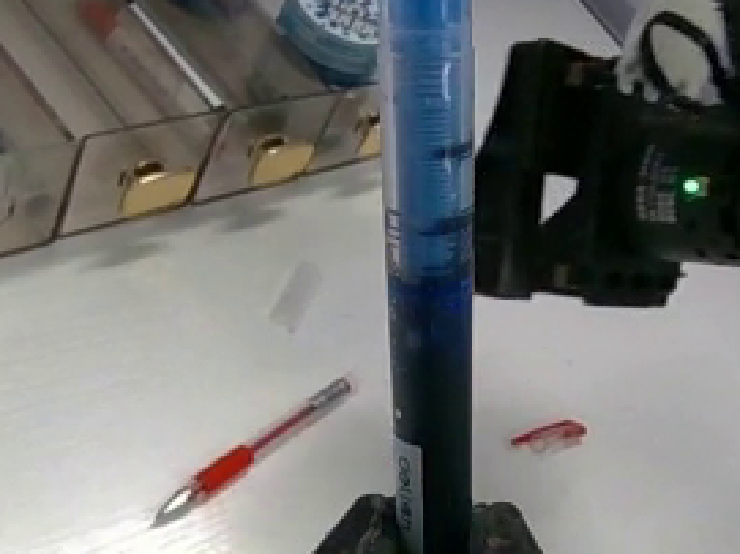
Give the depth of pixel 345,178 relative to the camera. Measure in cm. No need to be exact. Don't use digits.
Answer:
Sixty-five centimetres.
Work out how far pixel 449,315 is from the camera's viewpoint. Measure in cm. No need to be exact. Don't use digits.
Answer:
Twelve centimetres.
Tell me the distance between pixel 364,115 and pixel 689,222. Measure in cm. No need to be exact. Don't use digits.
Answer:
Twenty-seven centimetres.
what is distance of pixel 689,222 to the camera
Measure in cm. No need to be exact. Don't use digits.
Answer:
Thirty-nine centimetres.
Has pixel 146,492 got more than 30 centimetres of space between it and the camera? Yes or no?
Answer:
Yes.
